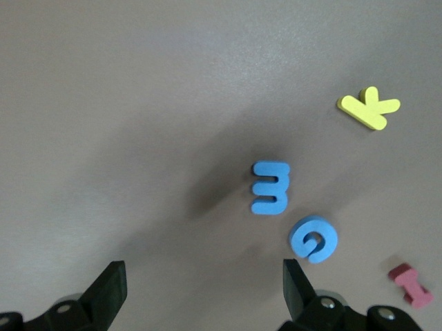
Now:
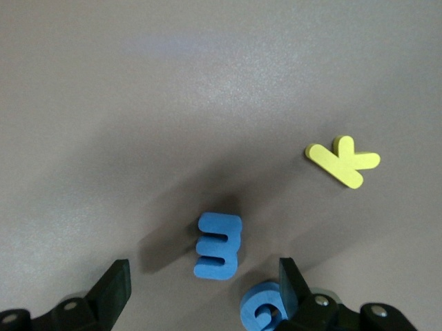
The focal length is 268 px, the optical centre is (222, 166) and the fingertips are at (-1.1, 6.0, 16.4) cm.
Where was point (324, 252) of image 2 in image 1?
[359, 188]
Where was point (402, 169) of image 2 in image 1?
[418, 111]
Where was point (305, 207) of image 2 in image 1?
[340, 150]
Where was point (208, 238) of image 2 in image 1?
[262, 180]
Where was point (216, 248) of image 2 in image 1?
[269, 188]
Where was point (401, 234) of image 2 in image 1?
[420, 166]
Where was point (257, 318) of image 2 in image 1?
[305, 244]
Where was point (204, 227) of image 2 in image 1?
[258, 171]
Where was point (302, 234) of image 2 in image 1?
[340, 173]
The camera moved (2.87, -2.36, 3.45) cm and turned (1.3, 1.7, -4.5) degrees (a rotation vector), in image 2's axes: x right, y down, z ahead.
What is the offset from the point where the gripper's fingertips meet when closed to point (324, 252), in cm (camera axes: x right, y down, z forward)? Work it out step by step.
Same point in image 1: (359, 188)
Lens distortion: small
Corrected for the turn = (359, 188) rotated by (-1.3, -1.7, 4.5) degrees = (347, 204)
Parallax in y = 204 − 252 = -48 px
Pixels from centre = 204 − 166 = 38 px
Depth = (focal length × move down − pixels from centre × move ahead) / parallax = (268 × (-2.36) − 38 × 3.45) / (-48) = (-632.48 − 131.1) / (-48) = -763.58 / (-48) = 15.9 cm
Right of the camera = (x − centre x) × depth / focal length = (324 − 222) × 15.9 / 268 = 6.1 cm
Down from the camera = (y − centre y) × depth / focal length = (252 − 166) × 15.9 / 268 = 5.1 cm
From the fingertips = (right, down, depth) − fingertips = (6.1, 5.1, 15.9) − (-1.1, 6.0, 16.4) = (7.2, -0.9, -0.5) cm
Would the fingertips close on that exact spot? no
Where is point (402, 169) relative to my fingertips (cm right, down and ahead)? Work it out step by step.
Same point in image 1: (418, 111)
Lens distortion: small
Corrected for the turn = (418, 111) rotated by (-1.3, -1.7, 4.5) degrees = (409, 133)
Parallax in y = 133 − 169 = -36 px
Pixels from centre = 133 − 166 = -33 px
Depth = (focal length × move down − pixels from centre × move ahead) / parallax = (268 × (-2.36) − (-33) × 3.45) / (-36) = (-632.48 − (-113.85)) / (-36) = -518.63 / (-36) = 14.4 cm
Right of the camera = (x − centre x) × depth / focal length = (402 − 222) × 14.4 / 268 = 9.7 cm
Down from the camera = (y − centre y) × depth / focal length = (169 − 166) × 14.4 / 268 = 0.2 cm
From the fingertips = (right, down, depth) − fingertips = (9.7, 0.2, 14.4) − (-1.1, 6.0, 16.4) = (10.8, -5.8, -2.0) cm
Would the fingertips close on that exact spot? no
